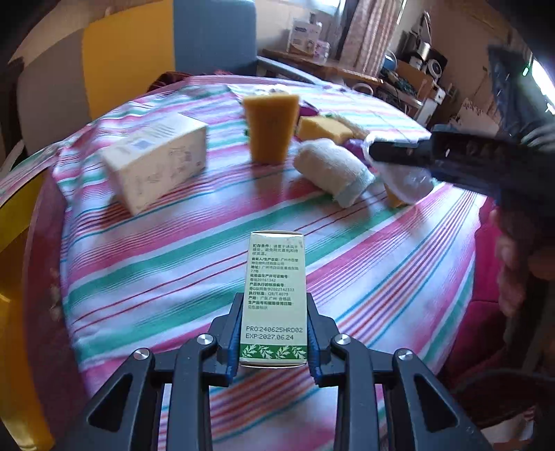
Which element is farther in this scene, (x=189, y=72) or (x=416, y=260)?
(x=189, y=72)

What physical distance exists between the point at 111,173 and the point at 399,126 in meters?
0.593

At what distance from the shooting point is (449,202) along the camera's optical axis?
25.6 cm

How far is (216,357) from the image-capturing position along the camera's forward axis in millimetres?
72

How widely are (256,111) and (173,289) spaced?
17.2 centimetres

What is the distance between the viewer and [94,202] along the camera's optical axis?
153 mm

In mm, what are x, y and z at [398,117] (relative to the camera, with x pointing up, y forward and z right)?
(370, 471, 374)

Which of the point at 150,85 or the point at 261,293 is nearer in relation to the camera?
the point at 261,293

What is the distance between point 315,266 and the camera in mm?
159

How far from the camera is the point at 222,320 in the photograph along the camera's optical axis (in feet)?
0.313

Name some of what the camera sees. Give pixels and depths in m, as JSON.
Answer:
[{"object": "small green-and-white carton", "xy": [275, 295], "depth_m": 0.097}, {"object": "white box", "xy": [156, 167], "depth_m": 0.149}, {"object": "rolled white towel", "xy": [330, 170], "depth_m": 0.182}, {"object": "striped tablecloth", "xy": [156, 264], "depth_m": 0.138}, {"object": "upright yellow sponge", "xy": [271, 128], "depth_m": 0.190}]

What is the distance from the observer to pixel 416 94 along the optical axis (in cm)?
120.9

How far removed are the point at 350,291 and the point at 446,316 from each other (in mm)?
117

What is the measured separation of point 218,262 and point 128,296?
71 millimetres

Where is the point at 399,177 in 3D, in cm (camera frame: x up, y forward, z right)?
(4.7, 13.0, 9.2)

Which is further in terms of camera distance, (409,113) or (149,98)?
(409,113)

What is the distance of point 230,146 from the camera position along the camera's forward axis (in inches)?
9.17

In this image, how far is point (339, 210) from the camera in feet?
0.649
